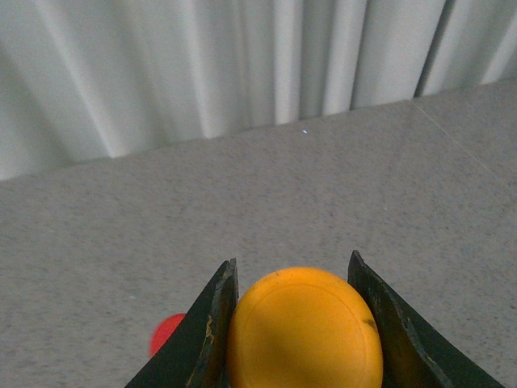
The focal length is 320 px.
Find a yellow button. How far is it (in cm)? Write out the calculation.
Position in the image: (302, 331)
Edges: (230, 327), (376, 327)
Apparent size = 376 - 230 = 146 px
Physical size ≈ 3.5 cm
Depth = focal length × physical size / apparent size = 320 × 3.5 / 146 = 7.7 cm
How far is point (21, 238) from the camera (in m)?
0.367
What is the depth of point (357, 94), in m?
0.511
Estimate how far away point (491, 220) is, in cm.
35.7
